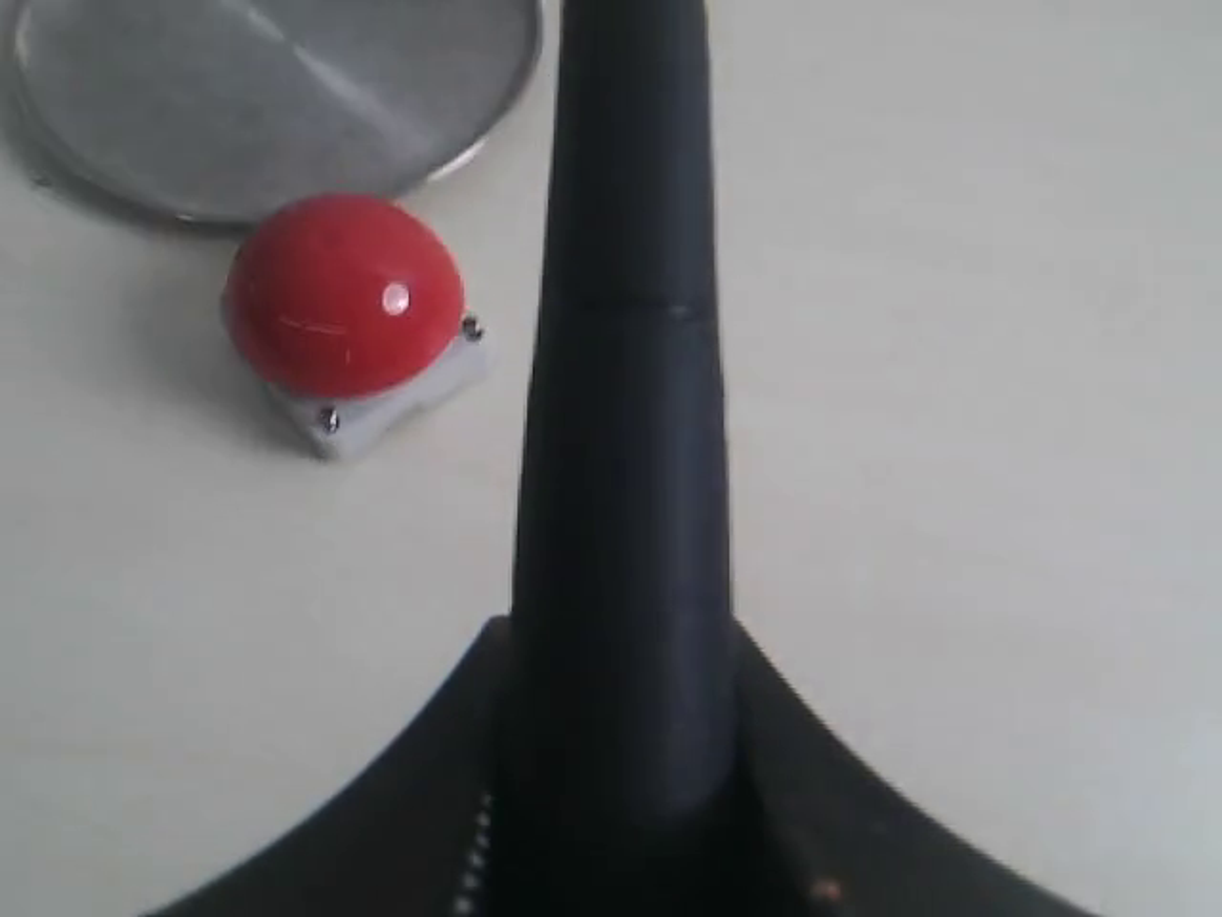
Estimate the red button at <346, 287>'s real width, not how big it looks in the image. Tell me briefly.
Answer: Just about 8.8 centimeters.
